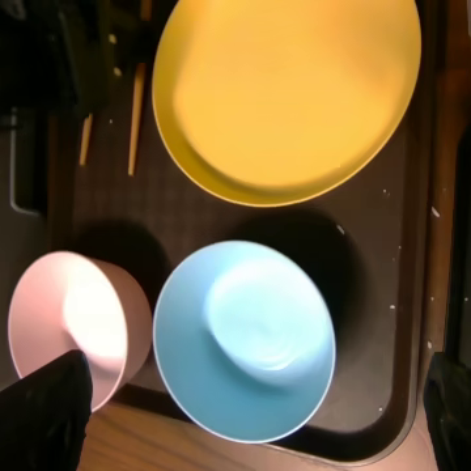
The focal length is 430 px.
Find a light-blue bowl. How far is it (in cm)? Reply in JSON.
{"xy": [244, 322], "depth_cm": 30.0}
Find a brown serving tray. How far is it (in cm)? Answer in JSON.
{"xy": [139, 220], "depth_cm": 34.2}
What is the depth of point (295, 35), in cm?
29.2
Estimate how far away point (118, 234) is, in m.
0.350
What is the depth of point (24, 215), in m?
0.364
